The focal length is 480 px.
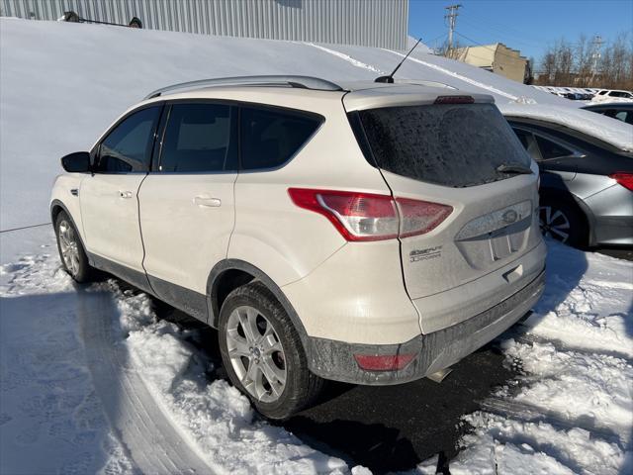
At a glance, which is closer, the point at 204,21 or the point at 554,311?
the point at 554,311

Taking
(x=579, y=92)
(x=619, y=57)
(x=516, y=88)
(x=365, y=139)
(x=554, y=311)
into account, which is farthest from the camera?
(x=619, y=57)

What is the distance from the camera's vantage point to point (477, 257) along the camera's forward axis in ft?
7.99

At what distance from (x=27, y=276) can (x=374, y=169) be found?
3885 mm

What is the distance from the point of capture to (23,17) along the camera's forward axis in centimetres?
1622

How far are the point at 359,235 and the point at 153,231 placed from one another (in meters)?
1.75

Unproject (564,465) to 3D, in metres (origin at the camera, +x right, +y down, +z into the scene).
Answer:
(1.20, 1.10, 2.31)

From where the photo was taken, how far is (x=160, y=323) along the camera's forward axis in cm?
373

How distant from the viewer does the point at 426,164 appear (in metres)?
2.31

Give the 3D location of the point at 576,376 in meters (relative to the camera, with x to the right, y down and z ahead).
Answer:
(1.63, 0.87, 3.00)

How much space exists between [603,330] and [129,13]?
20005 mm

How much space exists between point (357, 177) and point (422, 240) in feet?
1.36

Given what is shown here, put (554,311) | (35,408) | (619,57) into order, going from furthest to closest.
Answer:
(619,57) > (554,311) > (35,408)

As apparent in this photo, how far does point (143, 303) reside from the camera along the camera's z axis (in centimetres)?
407

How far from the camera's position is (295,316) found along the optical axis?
2.38 meters

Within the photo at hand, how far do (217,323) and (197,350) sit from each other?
1.80 ft

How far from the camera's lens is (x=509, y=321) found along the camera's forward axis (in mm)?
2699

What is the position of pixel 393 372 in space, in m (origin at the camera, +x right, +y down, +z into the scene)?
(0.36, 0.64, 2.25)

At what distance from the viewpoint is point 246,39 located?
20.5m

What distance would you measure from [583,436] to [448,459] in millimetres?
720

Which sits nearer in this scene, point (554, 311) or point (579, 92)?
point (554, 311)

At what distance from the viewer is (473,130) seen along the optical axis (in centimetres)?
266

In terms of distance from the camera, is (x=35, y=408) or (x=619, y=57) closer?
(x=35, y=408)
